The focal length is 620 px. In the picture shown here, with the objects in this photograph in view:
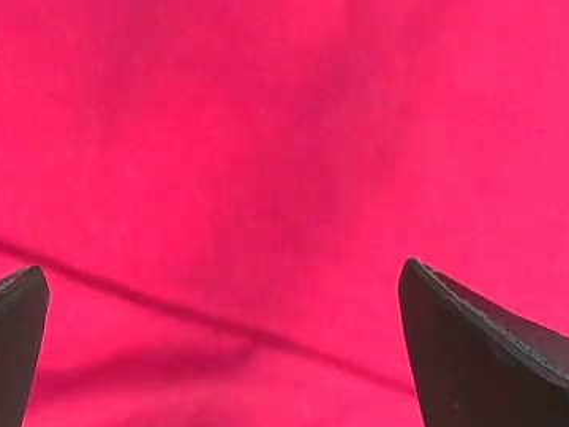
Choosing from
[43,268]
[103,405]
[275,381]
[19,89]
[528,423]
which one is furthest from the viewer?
[275,381]

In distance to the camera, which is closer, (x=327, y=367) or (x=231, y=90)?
(x=231, y=90)

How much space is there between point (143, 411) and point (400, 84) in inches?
7.46

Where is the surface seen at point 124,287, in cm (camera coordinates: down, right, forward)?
(3.2, -7.0, 26.5)

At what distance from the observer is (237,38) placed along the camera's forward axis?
24.7cm

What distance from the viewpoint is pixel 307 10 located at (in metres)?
0.252

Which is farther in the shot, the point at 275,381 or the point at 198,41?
the point at 275,381

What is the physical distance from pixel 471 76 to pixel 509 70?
0.020 metres

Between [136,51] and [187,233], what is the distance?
7.9cm

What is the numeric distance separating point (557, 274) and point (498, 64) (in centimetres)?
11.8

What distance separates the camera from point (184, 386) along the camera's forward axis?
11.35 inches

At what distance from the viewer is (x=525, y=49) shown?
28.9cm

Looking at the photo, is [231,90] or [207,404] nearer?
[231,90]

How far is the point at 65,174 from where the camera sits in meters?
0.242

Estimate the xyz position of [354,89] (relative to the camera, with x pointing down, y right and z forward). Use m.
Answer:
(-0.053, 0.030, 0.269)

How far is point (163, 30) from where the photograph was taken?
0.777 feet

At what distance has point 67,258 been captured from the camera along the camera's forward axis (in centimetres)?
25.3

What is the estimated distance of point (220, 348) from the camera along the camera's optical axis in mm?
289

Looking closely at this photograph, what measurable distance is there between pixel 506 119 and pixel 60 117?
20.0 cm

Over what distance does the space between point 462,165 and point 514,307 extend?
0.088 meters

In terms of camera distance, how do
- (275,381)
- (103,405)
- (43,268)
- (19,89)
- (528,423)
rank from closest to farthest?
1. (528,423)
2. (19,89)
3. (43,268)
4. (103,405)
5. (275,381)

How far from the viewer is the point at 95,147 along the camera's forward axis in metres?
0.243

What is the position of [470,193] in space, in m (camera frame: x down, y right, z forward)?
(-0.009, 0.087, 0.303)
